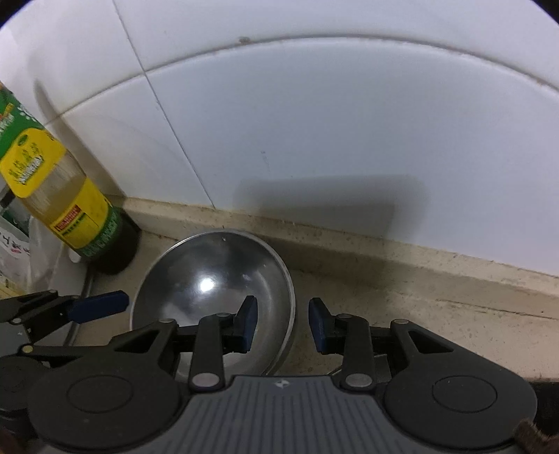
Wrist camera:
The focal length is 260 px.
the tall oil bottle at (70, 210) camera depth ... 17 centimeters.
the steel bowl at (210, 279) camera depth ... 16 centimeters.
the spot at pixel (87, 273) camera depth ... 24 centimeters.
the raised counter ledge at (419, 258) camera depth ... 15 centimeters.
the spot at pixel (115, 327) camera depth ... 21 centimeters.
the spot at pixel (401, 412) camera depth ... 4 centimeters.
